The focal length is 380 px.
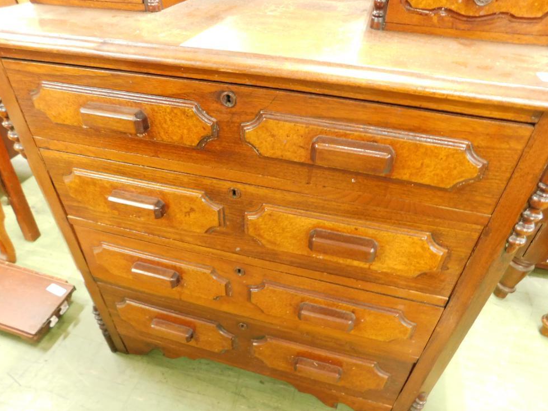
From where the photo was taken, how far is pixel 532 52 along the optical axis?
641 millimetres

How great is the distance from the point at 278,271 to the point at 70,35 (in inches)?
24.6

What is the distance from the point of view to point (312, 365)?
1042mm

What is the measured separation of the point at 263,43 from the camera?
65 centimetres

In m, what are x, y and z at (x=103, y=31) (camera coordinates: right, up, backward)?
(-0.31, 0.32, -0.70)

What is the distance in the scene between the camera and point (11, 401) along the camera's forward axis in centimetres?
126

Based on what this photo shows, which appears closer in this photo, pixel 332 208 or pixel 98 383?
pixel 332 208

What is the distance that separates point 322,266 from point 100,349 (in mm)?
1028

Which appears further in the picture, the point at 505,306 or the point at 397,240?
the point at 505,306

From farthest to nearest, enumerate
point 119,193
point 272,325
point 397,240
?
point 272,325
point 119,193
point 397,240

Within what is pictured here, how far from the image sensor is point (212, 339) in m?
1.14

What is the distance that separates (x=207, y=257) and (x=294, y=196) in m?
0.32

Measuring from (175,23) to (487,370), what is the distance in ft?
4.89

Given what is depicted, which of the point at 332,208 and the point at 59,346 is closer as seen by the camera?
the point at 332,208

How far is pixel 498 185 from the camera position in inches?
24.4

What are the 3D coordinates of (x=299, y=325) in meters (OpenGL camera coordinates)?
(0.07, -0.31, -0.98)

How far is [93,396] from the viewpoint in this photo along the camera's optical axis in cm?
128

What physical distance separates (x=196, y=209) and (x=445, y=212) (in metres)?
0.49

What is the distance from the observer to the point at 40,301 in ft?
4.82

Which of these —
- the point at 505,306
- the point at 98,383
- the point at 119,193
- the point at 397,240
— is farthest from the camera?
the point at 505,306

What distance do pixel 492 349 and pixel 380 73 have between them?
133 centimetres

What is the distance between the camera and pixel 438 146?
59 centimetres

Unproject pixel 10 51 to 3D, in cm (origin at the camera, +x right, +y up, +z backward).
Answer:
(-49, 29, -71)
